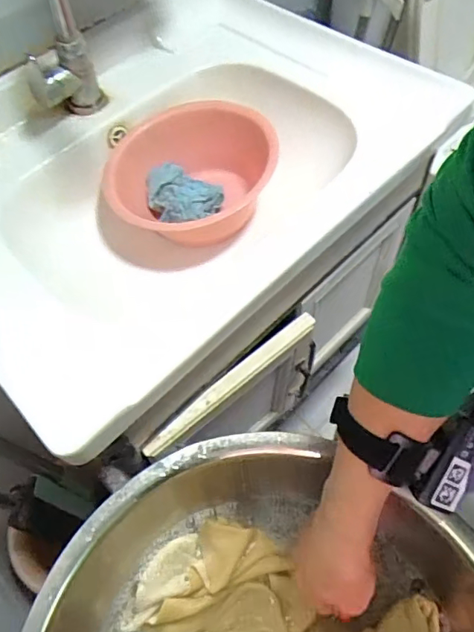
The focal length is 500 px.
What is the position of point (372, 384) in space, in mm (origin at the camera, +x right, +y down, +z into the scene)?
(87, 43, 325)

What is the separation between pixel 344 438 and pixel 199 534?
20.5 centimetres

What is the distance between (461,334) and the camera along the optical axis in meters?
0.29

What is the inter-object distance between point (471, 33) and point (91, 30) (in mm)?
792

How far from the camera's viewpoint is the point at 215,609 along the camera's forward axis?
454 millimetres

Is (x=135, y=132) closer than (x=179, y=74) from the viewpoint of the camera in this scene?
Yes

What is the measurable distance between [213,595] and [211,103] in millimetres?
580

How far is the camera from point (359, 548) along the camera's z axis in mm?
362

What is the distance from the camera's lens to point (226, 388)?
1.838ft

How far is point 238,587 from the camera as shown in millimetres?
462

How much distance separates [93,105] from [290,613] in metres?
0.63

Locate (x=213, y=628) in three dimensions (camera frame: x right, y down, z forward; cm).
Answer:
(-2.1, 27.2, 44.7)

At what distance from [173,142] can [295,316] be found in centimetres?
30.1

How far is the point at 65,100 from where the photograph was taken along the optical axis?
0.64 meters

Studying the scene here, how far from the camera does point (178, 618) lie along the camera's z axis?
45.1 centimetres

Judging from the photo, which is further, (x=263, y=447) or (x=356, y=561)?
(x=263, y=447)

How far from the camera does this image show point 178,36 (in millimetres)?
700

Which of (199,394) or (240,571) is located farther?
(199,394)

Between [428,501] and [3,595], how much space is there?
70.4 cm

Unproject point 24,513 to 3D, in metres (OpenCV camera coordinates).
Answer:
(-0.281, 0.259, 0.658)

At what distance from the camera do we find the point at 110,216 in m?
0.61

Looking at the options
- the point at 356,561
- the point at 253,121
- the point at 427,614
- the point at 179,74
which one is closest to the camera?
the point at 356,561

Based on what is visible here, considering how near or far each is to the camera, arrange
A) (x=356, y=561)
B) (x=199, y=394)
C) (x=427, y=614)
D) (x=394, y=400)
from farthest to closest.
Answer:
(x=199, y=394) > (x=427, y=614) > (x=356, y=561) > (x=394, y=400)
